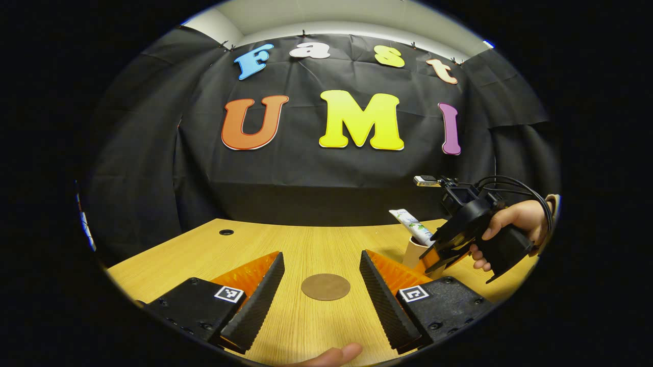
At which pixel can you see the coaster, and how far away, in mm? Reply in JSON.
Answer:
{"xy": [325, 286], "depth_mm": 240}

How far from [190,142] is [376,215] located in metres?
0.841

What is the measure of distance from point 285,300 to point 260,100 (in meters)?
0.752

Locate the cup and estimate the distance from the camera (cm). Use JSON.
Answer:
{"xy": [413, 251], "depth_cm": 25.2}

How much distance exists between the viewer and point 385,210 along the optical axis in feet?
2.009

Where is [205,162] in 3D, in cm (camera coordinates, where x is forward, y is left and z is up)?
(51.9, 46.8, 10.4)

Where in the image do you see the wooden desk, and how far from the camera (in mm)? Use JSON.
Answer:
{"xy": [306, 244], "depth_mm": 432}

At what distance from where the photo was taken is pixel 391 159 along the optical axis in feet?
1.941

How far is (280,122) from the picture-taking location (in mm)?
574

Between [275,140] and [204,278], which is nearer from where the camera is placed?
[204,278]

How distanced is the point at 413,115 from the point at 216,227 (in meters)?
0.939

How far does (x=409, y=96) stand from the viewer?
0.576 m

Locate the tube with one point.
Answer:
(412, 224)

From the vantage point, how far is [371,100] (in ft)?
1.908

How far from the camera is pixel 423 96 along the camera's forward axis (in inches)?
22.46

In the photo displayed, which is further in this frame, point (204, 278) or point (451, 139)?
point (451, 139)

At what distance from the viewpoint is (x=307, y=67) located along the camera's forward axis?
57.7 centimetres

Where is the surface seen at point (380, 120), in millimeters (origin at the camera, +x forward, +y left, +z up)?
(584, -229, 303)

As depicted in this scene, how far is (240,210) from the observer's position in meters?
0.574

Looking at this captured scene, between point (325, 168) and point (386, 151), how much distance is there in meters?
0.253
